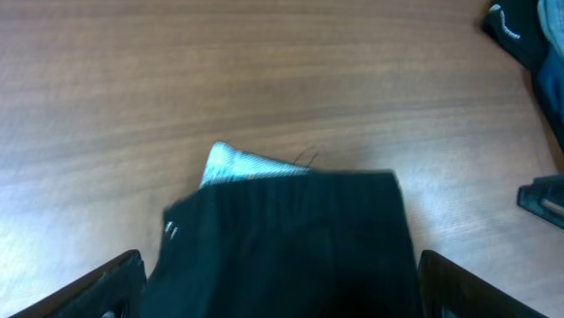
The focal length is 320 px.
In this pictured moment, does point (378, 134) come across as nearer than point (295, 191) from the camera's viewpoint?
No

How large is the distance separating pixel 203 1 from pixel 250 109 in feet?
0.445

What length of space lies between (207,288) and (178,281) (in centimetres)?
2.5

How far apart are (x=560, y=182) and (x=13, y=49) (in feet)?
1.457

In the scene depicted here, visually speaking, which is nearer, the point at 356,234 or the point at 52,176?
the point at 52,176

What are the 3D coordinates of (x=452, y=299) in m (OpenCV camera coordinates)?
(0.042, 0.034, 0.077)

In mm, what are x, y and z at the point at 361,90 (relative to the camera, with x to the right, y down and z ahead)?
(94, -80, 367)

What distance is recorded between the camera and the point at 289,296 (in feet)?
0.932

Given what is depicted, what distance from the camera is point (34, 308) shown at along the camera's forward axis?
2.43 inches

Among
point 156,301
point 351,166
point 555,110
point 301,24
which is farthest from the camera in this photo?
point 555,110

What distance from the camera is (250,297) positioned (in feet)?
0.907

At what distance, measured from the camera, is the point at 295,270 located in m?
0.291

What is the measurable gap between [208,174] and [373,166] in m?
0.176

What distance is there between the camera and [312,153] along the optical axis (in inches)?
12.95

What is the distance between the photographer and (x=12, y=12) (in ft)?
0.947

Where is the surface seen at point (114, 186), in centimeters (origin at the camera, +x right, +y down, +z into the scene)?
(-14.4, 2.4, 27.2)

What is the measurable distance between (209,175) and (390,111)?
22.2 cm

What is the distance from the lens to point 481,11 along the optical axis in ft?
1.525

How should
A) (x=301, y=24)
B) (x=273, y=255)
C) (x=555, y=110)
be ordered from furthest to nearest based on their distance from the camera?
1. (x=555, y=110)
2. (x=301, y=24)
3. (x=273, y=255)

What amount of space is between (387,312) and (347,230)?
8.4 cm

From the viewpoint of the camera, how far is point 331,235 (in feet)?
0.997

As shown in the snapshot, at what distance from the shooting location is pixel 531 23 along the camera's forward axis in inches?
18.54
